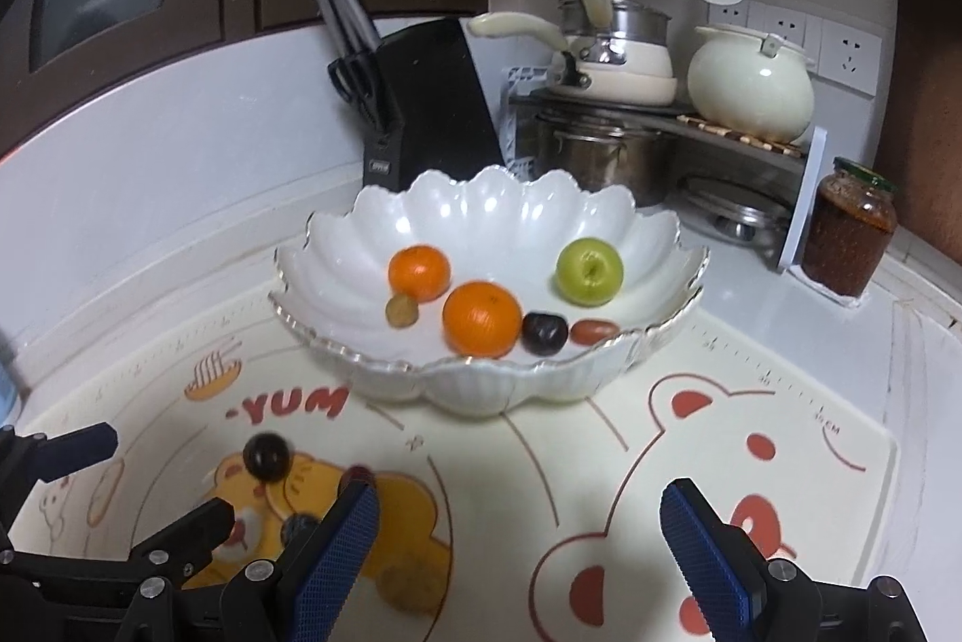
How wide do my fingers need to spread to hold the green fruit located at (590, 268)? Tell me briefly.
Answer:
Looks like 1.9 in.
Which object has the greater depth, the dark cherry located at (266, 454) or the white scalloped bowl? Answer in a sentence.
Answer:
The white scalloped bowl is deeper.
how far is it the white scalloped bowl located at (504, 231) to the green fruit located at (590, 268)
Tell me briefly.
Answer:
Roughly 4.8 in in a straight line.
